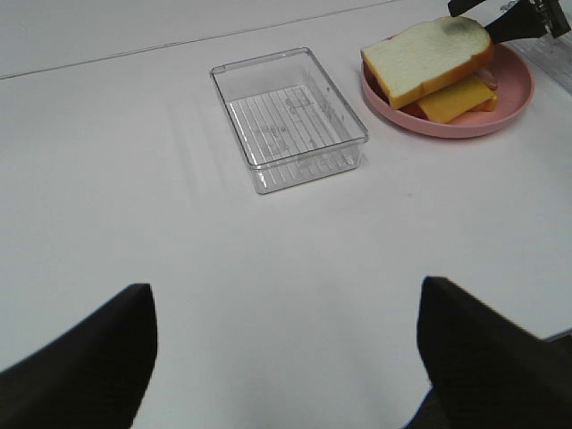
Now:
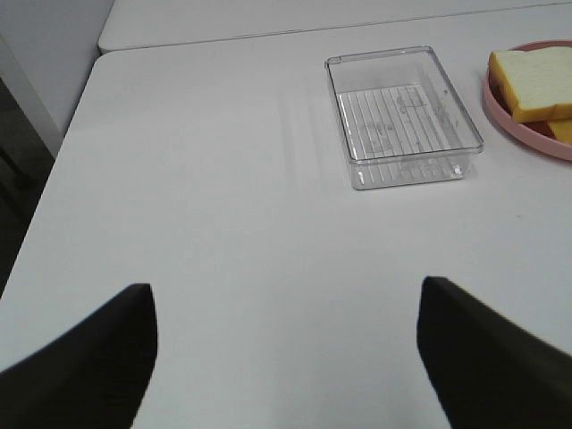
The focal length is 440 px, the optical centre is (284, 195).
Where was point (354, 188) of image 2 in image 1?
[258, 192]
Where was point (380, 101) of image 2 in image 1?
[270, 105]
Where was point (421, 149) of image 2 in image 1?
[315, 146]
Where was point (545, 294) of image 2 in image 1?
[442, 261]
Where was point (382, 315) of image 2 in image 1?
[304, 312]
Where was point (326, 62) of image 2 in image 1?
[211, 72]
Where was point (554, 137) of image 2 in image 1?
[427, 118]
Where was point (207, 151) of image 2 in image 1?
[99, 178]
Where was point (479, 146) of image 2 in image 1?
[365, 135]
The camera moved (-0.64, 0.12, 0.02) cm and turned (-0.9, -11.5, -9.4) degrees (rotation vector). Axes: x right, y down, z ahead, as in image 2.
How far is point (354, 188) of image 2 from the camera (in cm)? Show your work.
In image 1: (258, 192)
Lens distortion: small
With the camera's turn undone = (258, 192) rotated by (0.9, 11.5, 9.4) degrees = (348, 188)
Shift in x = 348 - 354 = -6 px, too small to triangulate
Estimated depth ≈ 47.4 cm
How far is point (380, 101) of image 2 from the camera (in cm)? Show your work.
In image 1: (270, 105)
Lens distortion: small
With the camera's turn undone = (270, 105) rotated by (0.9, 11.5, 9.4) degrees = (375, 102)
Shift in x = 375 - 380 = -5 px, too small to triangulate
Estimated depth ≈ 56.9 cm
